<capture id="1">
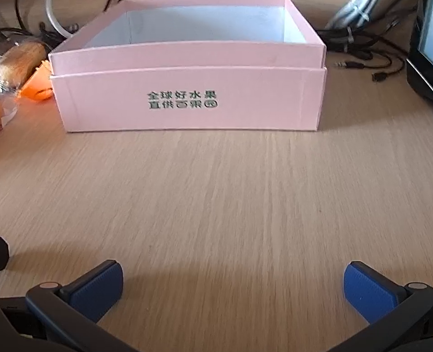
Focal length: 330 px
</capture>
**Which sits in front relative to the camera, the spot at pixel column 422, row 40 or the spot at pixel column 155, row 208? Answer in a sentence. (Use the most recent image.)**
Of the spot at pixel column 155, row 208 and the spot at pixel column 422, row 40, the one nearer the lens is the spot at pixel column 155, row 208.

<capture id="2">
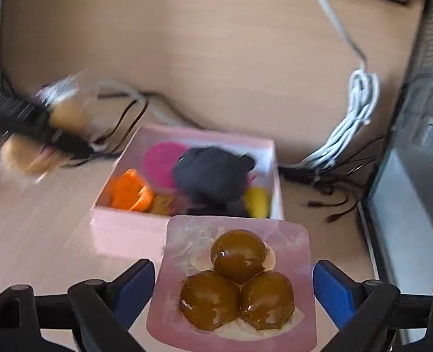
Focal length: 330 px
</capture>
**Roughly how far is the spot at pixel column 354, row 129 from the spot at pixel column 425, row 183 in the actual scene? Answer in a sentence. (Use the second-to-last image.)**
The direct distance between the spot at pixel column 354, row 129 and the spot at pixel column 425, row 183 works out to 7.1 cm.

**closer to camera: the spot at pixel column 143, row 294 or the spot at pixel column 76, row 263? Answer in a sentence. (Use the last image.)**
When the spot at pixel column 143, row 294 and the spot at pixel column 76, row 263 are compared by distance to the camera, the closer is the spot at pixel column 143, row 294.

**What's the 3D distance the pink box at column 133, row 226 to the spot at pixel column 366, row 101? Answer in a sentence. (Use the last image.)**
From the pink box at column 133, row 226 to the spot at pixel column 366, row 101 it is 31.6 cm.

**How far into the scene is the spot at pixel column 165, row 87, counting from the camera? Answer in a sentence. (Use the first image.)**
Looking through the camera, the spot at pixel column 165, row 87 is about 21.8 cm away.

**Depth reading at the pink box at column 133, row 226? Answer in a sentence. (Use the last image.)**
The depth of the pink box at column 133, row 226 is 31.6 cm.

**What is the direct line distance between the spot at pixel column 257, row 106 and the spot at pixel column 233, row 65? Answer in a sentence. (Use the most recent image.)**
The segment joining the spot at pixel column 257, row 106 and the spot at pixel column 233, row 65 has a length of 7.1 cm.

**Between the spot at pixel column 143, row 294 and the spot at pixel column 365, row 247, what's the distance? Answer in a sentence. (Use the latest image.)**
The actual distance between the spot at pixel column 143, row 294 and the spot at pixel column 365, row 247 is close to 36.7 cm.

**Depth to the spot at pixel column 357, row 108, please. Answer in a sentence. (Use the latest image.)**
The camera is separated from the spot at pixel column 357, row 108 by 40.8 cm.

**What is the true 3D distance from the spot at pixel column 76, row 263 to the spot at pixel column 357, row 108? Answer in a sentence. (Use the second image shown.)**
Measured point to point, the spot at pixel column 76, row 263 and the spot at pixel column 357, row 108 are 38.6 cm apart.

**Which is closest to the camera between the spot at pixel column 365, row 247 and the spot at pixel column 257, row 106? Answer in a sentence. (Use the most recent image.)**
Checking the spot at pixel column 365, row 247 against the spot at pixel column 257, row 106, the one with less depth is the spot at pixel column 365, row 247.

